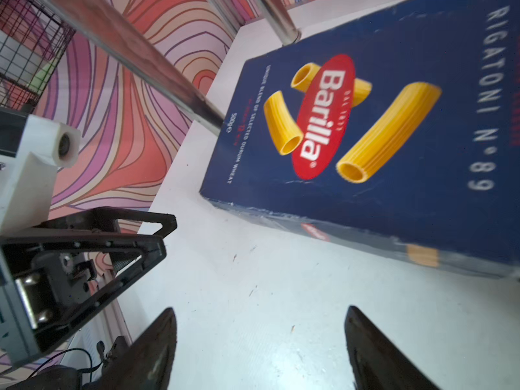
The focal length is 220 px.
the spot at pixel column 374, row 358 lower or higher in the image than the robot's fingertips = lower
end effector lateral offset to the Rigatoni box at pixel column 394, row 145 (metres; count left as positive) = -0.072
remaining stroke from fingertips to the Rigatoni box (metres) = 0.049
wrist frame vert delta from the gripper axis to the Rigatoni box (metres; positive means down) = -0.058
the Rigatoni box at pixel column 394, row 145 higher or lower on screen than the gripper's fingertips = higher
